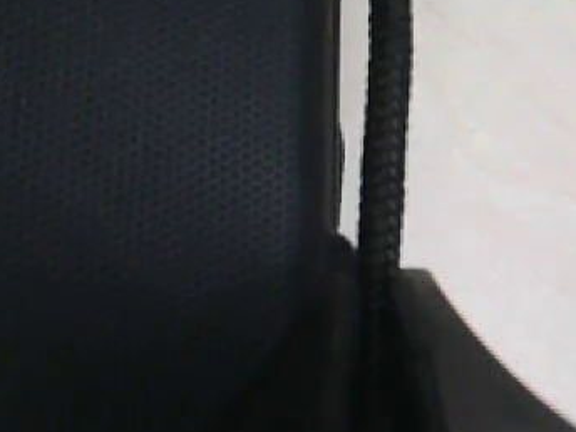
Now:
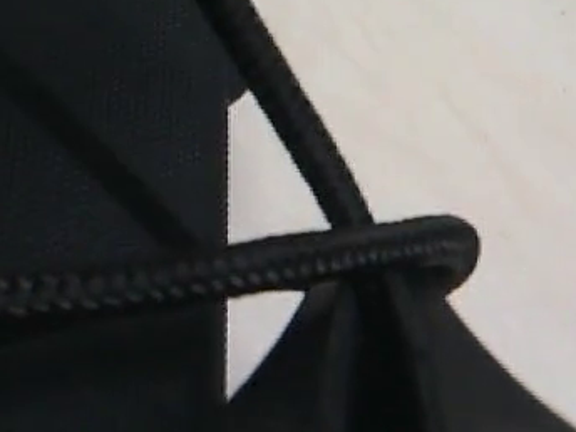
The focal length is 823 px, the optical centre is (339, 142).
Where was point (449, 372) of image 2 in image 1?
on the gripper
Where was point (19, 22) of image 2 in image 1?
out of view
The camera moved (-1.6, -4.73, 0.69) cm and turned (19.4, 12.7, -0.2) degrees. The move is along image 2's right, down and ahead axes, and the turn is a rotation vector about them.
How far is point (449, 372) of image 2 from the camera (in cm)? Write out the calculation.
Match in image 1: it moves with the camera, so can't triangulate
Depth by eye ≈ 8.9 cm
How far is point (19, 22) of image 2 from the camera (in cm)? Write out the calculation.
Match in image 1: out of view, so can't triangulate
Depth by eye ≈ 17.0 cm
